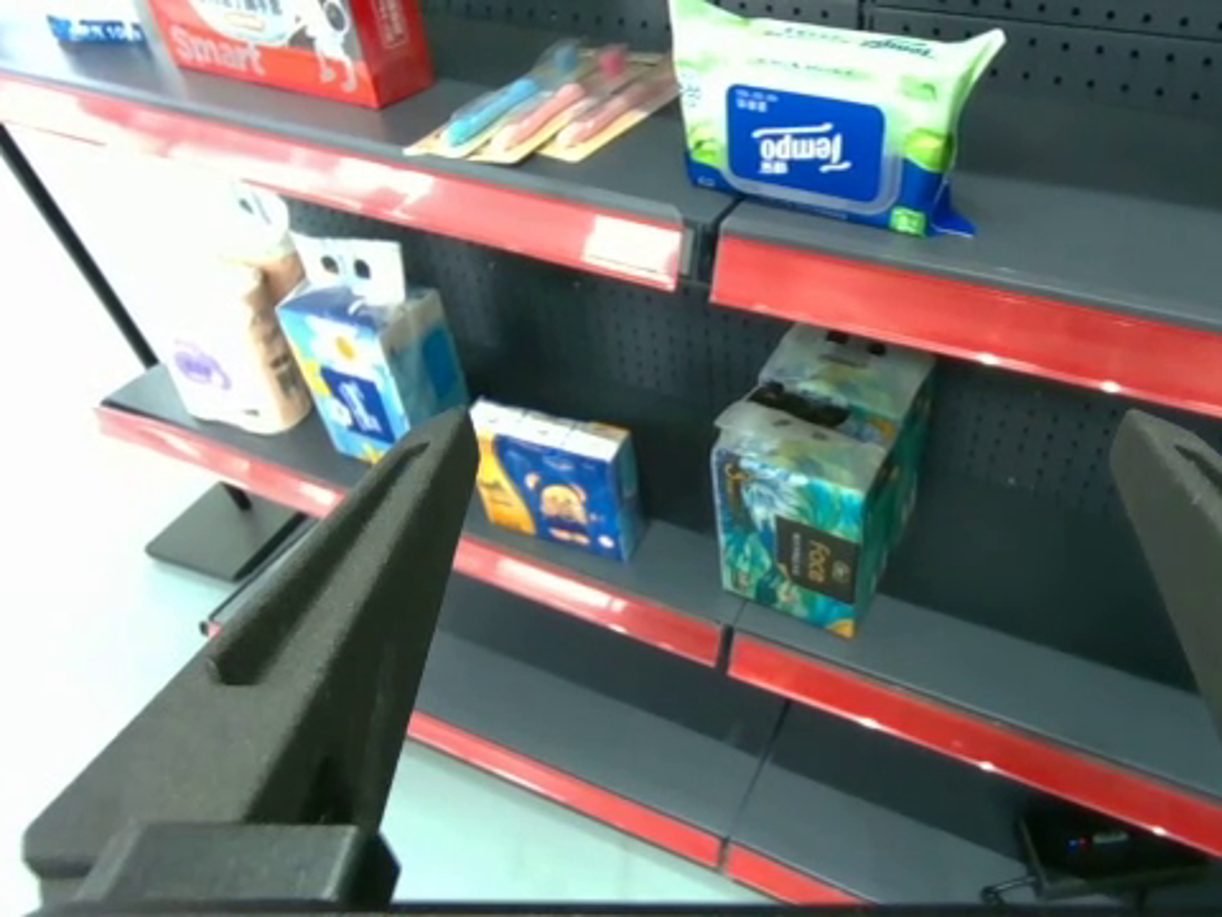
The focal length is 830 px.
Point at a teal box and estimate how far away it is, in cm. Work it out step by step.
Location: (372, 352)
Edges: (310, 386), (445, 326)
Size in pixels = √((445 − 310)² + (386 − 326)²) = 148 px
Physical size ≈ 14.4 cm
Depth = focal length × physical size ÷ size in pixels = 830 × 14.4 ÷ 148 = 80.8 cm
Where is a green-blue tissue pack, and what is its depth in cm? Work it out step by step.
Location: (821, 105)
Edges: (683, 104), (954, 132)
Size in pixels = √((954 − 683)² + (132 − 104)²) = 272 px
Physical size ≈ 15.5 cm
Depth = focal length × physical size ÷ size in pixels = 830 × 15.5 ÷ 272 = 47.3 cm
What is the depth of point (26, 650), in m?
1.13
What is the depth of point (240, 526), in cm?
128.8
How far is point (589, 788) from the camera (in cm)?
94.7
